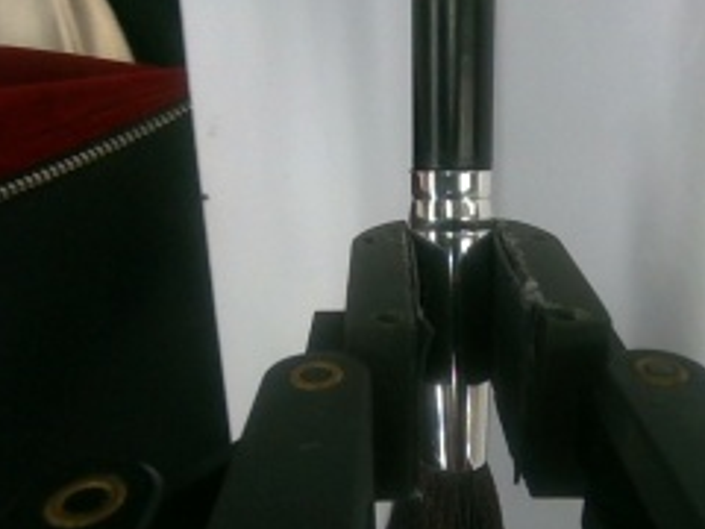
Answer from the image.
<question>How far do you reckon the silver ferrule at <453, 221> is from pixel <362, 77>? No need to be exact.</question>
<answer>The distance is about 9 cm.</answer>
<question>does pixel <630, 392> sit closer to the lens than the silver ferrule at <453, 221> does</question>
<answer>Yes.</answer>
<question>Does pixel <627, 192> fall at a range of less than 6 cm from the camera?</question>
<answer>No.</answer>
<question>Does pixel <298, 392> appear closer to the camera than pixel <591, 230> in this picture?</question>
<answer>Yes.</answer>
